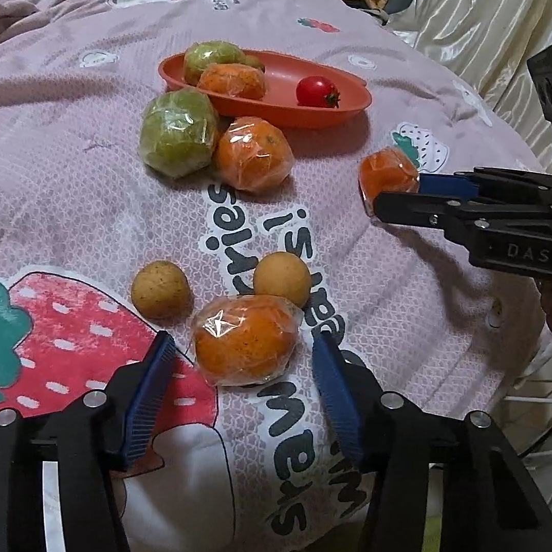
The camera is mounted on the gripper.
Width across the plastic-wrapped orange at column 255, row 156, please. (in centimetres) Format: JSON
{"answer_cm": 4}
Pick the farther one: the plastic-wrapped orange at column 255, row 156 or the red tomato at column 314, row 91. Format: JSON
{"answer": "red tomato"}
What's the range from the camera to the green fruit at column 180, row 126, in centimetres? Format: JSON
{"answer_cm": 14}
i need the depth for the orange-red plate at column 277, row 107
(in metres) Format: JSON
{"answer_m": 0.16}
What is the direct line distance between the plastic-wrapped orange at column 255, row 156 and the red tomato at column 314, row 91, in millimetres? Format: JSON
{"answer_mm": 92}
